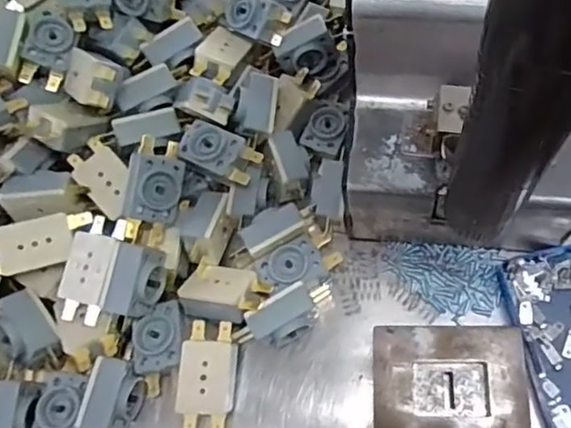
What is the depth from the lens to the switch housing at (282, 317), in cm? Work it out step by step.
Edge pixels: (238, 343), (328, 282)
Real size parallel to the image plane ≈ 6.1 cm
Size in the image = sqrt((328 - 238)^2 + (343 - 282)^2) = 109 px
Focal length ≈ 570 px
Distance = focal length * real size / size in the image = 570 * 6.1 / 109 = 31.9 cm
